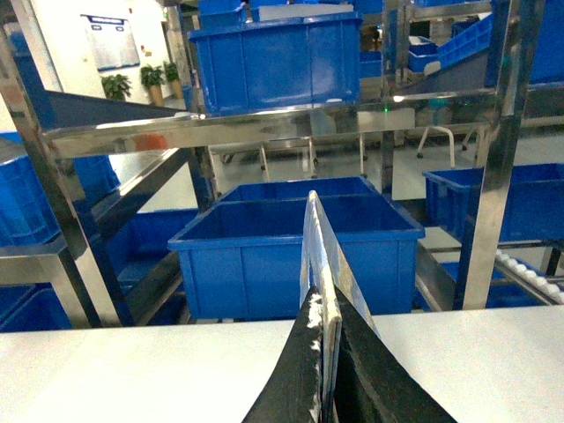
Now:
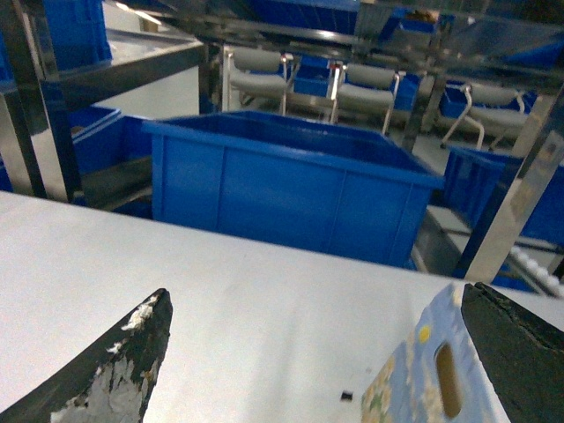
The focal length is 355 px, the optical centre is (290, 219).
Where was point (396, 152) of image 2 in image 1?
[379, 199]
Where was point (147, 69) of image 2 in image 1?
[150, 183]
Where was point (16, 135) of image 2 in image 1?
[70, 282]
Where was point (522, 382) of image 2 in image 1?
on the gripper
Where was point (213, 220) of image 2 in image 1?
[244, 307]
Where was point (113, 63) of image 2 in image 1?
[123, 188]
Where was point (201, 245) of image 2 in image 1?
[243, 335]
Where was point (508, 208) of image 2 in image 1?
[479, 247]
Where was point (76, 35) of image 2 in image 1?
[91, 178]
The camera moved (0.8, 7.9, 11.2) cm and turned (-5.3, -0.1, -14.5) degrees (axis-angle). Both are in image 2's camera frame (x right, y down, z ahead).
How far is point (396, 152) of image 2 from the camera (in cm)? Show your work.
Match in image 1: (379, 199)
Lens distortion: small
With the camera's turn undone = (379, 199) rotated by (5.3, 0.1, 14.5) degrees = (387, 189)
Parallax in y = 189 - 152 = 37 px
Pixels from centre = 189 - 219 = -30 px
Depth = (focal length · move down - pixels from centre · move ahead) / parallax = (355 · 7.9 - (-30) · 11.2) / 37 = (2804.5 - (-336)) / 37 = 3140.5 / 37 = 84.9 cm
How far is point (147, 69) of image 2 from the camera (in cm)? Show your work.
Match in image 1: (150, 183)
Lens distortion: small
With the camera's turn undone = (150, 183) rotated by (5.3, 0.1, 14.5) degrees = (166, 115)
Parallax in y = 115 - 69 = 46 px
Pixels from centre = 115 - 219 = -104 px
Depth = (focal length · move down - pixels from centre · move ahead) / parallax = (355 · 7.9 - (-104) · 11.2) / 46 = (2804.5 - (-1164.8)) / 46 = 3969.3 / 46 = 86.3 cm
